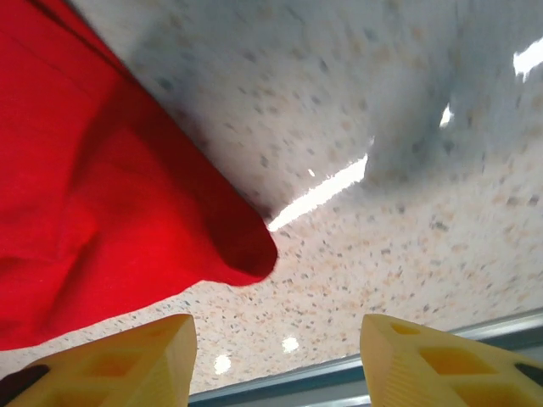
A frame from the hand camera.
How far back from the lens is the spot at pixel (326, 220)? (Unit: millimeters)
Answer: 121 mm
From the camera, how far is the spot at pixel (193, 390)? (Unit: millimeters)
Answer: 259 mm
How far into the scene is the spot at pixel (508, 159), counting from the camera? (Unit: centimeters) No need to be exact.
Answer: 9 cm
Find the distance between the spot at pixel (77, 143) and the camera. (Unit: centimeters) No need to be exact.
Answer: 12 cm
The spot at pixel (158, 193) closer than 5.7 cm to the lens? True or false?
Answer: False
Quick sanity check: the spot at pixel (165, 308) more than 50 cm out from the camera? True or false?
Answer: False
